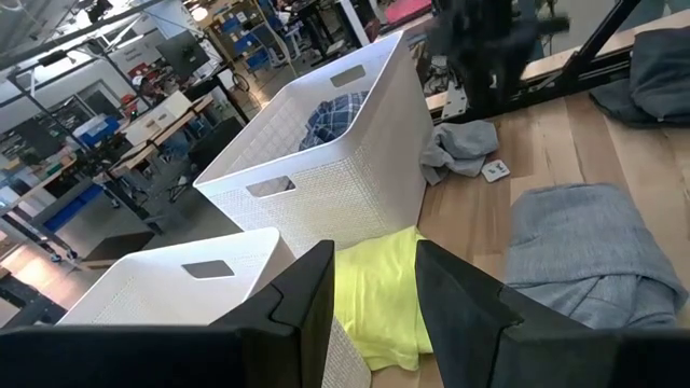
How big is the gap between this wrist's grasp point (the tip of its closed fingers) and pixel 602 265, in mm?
293

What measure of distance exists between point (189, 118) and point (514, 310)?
147.68 inches

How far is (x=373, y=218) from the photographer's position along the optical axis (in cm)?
45.7

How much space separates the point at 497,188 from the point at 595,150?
0.458ft

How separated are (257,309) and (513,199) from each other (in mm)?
501

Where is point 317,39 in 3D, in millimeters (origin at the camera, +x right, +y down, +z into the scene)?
(-440, -2330, 5121)

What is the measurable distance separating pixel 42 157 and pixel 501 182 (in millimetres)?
4776

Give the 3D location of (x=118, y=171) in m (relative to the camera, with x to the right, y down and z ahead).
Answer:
(-2.063, -0.232, 3.117)

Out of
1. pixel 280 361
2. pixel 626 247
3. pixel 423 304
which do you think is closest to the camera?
pixel 280 361

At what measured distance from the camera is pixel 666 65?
1.564 feet

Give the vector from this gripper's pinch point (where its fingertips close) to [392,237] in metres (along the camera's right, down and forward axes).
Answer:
(0.050, 0.034, 0.355)

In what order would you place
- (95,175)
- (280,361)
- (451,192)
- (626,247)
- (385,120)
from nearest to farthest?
(280,361) < (626,247) < (385,120) < (451,192) < (95,175)

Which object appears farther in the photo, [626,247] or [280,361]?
[626,247]

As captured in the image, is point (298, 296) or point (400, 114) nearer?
point (298, 296)

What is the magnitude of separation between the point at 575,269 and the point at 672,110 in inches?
10.95

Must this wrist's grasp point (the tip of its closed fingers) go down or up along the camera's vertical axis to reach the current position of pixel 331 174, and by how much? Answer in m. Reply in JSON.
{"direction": "up", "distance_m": 0.048}

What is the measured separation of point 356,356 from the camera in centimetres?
37.7

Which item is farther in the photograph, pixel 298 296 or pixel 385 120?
pixel 385 120

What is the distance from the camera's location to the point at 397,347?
1.223 ft

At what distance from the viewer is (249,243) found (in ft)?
1.038

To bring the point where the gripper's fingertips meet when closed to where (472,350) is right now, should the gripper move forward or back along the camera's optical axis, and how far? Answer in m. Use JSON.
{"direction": "back", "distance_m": 0.039}

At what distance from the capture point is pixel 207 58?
4.094 meters

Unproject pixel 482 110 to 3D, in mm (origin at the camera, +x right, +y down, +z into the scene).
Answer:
(269, -174, 695)

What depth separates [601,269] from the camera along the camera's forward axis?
30.3 centimetres

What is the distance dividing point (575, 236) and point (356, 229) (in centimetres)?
25.3

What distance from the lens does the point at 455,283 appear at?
0.253 feet

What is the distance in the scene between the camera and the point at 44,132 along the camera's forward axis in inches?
146.86
